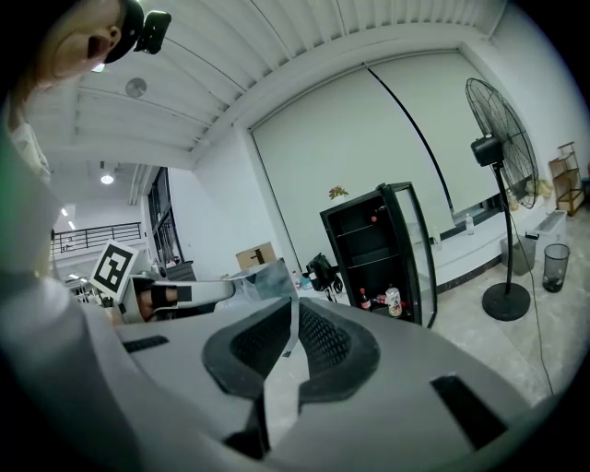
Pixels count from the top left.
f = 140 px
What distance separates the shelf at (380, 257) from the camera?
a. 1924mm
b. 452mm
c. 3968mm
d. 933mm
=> d
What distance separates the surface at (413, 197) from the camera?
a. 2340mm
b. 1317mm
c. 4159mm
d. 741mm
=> d
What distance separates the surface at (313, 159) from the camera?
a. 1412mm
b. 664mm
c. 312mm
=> a
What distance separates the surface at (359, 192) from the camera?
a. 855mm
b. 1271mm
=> b
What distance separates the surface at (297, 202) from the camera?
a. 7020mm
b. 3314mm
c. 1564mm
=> c
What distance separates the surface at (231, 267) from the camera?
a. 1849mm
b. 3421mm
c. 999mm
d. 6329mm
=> a
